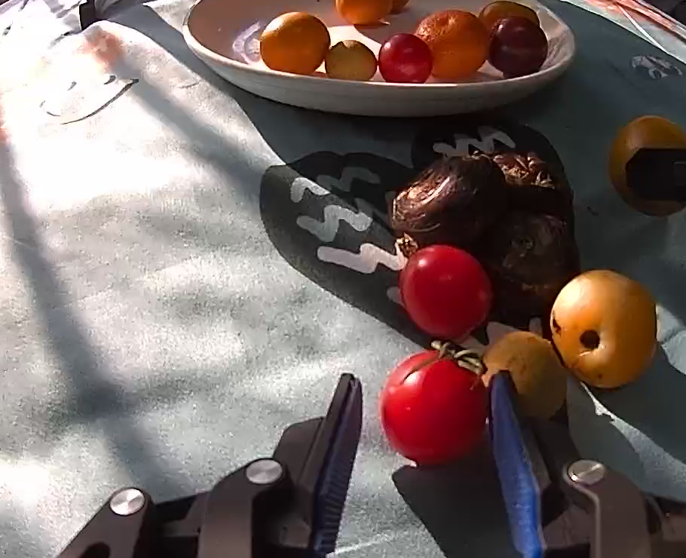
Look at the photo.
camera to the spot at pixel (491, 251) distance pls
Answer in a sentence. Seen from the camera, the spot at pixel (491, 251) lies at a depth of 0.156 m.
So how far away from us is the yellow fruit at (602, 328) in this picture? Answer in a sentence. Write none for anything that's not in the picture. Seen from the camera, the yellow fruit at (602, 328) lies at a depth of 0.123 m.
Would the spot at pixel (170, 56) be more than 0.2 m from the camera in this shot? True or false? true
Point to a white oval plate. Write none for anything that's not in the picture. (377, 96)
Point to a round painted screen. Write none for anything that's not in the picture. none
I want to know how far the green stem is from the camera. Answer in a sentence. Write none for anything that's not in the picture. The estimated depth of the green stem from the camera is 0.123 m.
